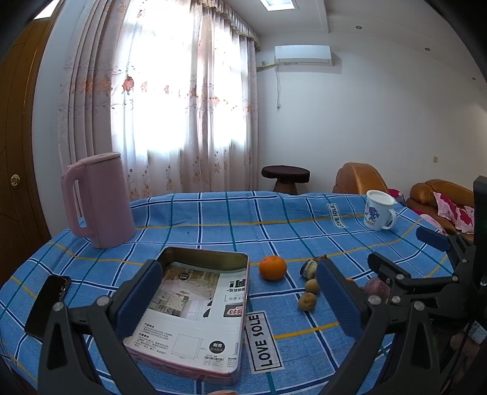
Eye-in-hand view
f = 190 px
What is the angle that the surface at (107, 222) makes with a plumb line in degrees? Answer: Approx. 6°.
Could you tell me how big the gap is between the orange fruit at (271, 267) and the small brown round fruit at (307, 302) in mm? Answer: Approx. 58 millimetres.
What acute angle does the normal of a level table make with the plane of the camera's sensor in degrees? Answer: Approx. 19°.
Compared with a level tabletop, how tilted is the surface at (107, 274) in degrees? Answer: Approx. 0°.
